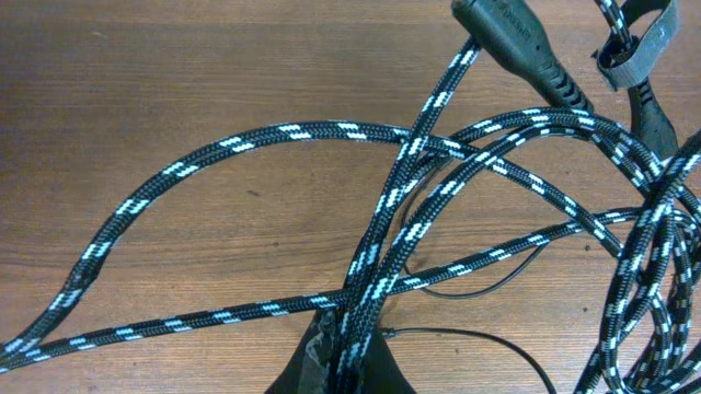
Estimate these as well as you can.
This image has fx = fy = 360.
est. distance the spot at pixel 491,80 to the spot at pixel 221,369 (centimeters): 38.5
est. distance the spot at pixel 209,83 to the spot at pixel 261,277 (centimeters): 20.8
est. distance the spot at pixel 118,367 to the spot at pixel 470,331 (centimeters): 29.6
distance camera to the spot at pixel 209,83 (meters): 0.368
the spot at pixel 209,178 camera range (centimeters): 33.8
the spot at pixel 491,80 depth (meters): 0.385
